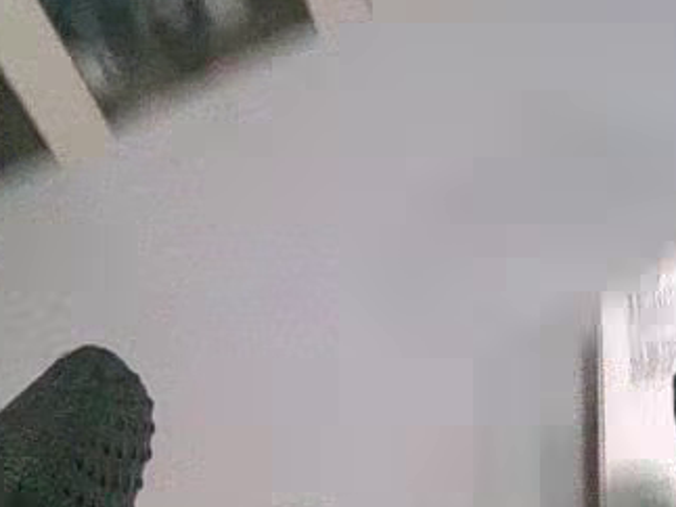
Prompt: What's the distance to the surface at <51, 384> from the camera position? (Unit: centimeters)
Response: 9.0 cm

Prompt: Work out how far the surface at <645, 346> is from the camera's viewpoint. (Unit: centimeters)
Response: 17.7 cm

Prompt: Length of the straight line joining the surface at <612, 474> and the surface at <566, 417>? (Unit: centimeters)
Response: 4.6 cm

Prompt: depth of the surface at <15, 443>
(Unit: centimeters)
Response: 7.8 cm

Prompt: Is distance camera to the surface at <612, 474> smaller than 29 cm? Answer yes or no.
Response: yes

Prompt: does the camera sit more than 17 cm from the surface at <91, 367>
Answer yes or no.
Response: no

